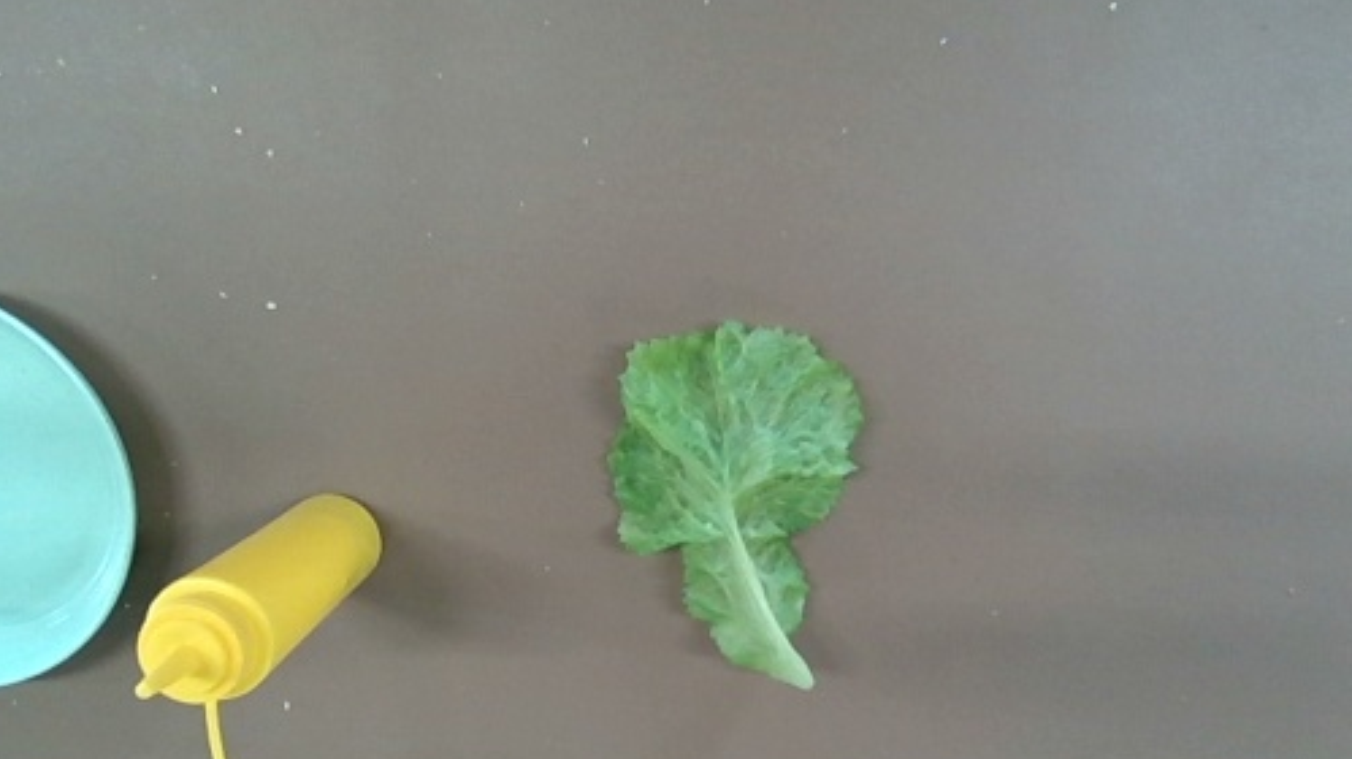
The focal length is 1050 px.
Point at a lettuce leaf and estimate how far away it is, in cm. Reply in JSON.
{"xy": [735, 478], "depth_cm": 47.7}
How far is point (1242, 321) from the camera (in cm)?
47.7
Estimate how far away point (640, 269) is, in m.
0.478
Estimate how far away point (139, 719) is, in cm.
54.2
